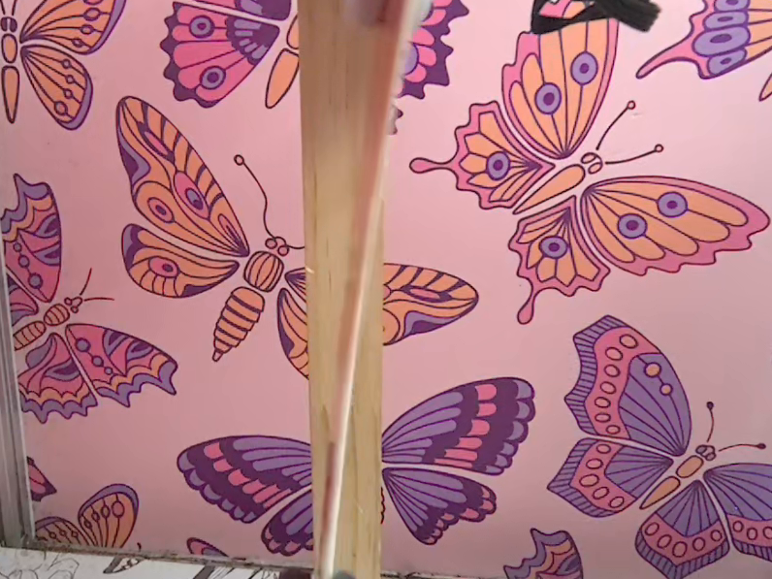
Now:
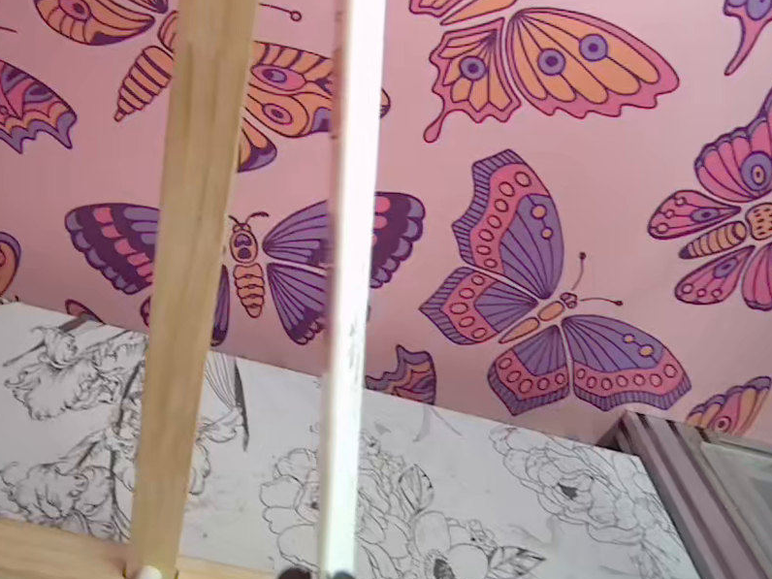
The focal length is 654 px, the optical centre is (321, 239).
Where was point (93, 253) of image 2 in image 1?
[208, 489]
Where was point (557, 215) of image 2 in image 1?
[672, 370]
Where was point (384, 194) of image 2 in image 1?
[488, 381]
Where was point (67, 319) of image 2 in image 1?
[196, 570]
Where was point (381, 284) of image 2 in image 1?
[502, 470]
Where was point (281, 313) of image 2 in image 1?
[404, 516]
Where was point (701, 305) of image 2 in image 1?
out of view
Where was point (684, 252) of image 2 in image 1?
out of view
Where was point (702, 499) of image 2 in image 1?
out of view
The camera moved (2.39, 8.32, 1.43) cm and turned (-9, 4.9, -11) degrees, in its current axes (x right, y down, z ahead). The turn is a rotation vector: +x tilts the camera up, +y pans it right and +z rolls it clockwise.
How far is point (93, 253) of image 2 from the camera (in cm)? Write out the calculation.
Match in image 1: (208, 489)
Lens distortion: small, but non-square pixels can throw off triangulation
Estimated depth ~ 62.8 cm
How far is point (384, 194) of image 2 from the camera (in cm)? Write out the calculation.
Match in image 1: (488, 381)
Lens distortion: small, but non-square pixels can throw off triangulation
Estimated depth ~ 57.6 cm
